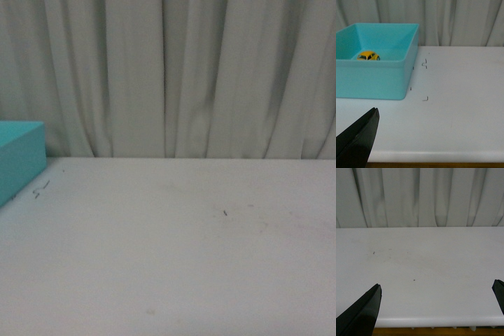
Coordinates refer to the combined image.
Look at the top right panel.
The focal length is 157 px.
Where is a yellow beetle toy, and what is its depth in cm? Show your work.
Location: (368, 55)
Opposite edges: (358, 55), (379, 55)
Span in pixels = 379 − 358 = 21 px
Real span ≈ 6.7 cm
Depth = focal length × real span / span in pixels = 157 × 6.7 / 21 = 50.1 cm
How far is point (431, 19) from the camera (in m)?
0.57
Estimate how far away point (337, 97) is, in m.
0.39
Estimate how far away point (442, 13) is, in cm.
56.7
